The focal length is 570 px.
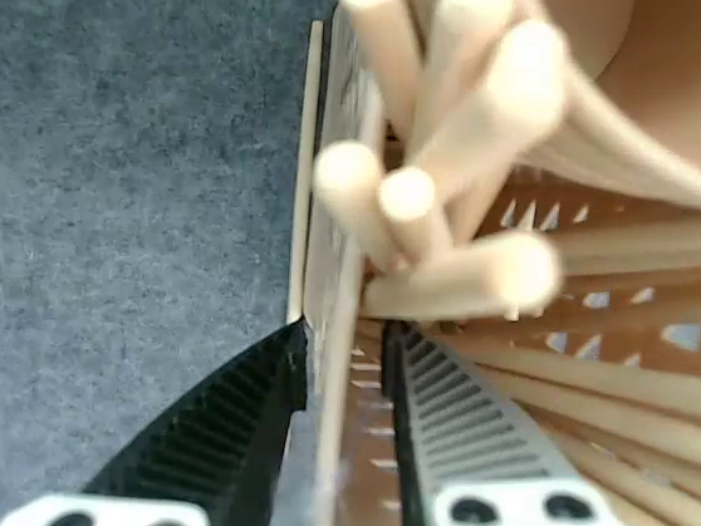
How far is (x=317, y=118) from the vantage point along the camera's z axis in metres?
0.22

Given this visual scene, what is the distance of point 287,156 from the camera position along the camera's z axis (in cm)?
21.9

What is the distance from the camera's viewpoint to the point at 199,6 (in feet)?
0.69

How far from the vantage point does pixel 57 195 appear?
0.21 m

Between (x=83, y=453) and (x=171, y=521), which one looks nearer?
(x=171, y=521)

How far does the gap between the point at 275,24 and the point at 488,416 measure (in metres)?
0.17

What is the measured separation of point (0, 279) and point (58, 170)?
0.158ft

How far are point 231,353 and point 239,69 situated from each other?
0.364 feet

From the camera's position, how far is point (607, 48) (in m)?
0.21

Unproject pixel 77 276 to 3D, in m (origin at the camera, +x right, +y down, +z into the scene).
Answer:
(-0.106, 0.005, 0.219)

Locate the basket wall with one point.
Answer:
(341, 315)

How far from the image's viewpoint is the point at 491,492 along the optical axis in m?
0.08

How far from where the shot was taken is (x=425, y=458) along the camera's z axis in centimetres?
9.1

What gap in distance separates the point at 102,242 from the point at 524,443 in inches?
7.13

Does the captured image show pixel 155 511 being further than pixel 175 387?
No

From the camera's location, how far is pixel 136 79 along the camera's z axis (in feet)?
0.69

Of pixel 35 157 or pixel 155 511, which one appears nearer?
pixel 155 511

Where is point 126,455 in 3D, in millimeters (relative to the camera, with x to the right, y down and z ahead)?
(-35, 30, 88)
